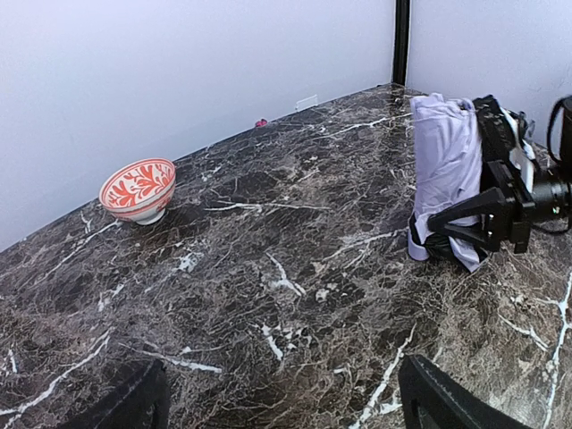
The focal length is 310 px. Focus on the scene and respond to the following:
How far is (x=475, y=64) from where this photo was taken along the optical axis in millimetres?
603

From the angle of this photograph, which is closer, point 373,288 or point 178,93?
point 373,288

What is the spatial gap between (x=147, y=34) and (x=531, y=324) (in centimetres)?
65.8

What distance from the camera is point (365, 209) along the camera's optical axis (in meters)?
0.39

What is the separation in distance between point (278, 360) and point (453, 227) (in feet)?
0.68

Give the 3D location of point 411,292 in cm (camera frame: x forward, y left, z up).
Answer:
(28.8, -13.7, -7.9)

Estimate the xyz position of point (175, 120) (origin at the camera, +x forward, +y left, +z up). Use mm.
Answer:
(526, 189, 175)

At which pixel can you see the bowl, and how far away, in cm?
(138, 188), 42.8 cm

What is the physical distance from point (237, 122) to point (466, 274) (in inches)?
19.74

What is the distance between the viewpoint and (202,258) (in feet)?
1.15

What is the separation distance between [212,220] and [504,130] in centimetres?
35.0

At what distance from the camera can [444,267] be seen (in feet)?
1.00

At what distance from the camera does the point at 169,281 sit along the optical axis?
0.33 metres

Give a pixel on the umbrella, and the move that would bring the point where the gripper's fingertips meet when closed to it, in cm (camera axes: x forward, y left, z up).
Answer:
(440, 152), offset (14.4, -13.7, 10.8)

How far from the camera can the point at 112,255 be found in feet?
1.20

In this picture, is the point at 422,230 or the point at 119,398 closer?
the point at 119,398

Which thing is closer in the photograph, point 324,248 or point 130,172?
point 324,248

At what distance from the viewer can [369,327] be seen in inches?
10.47

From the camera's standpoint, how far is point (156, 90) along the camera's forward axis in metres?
0.47
